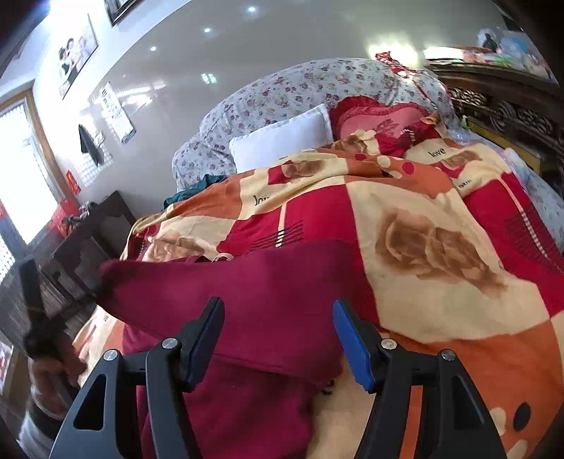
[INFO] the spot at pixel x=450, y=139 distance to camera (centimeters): 46.9
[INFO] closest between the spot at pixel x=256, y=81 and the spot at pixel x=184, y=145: spot at pixel x=256, y=81
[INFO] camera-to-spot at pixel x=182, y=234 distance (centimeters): 47.4
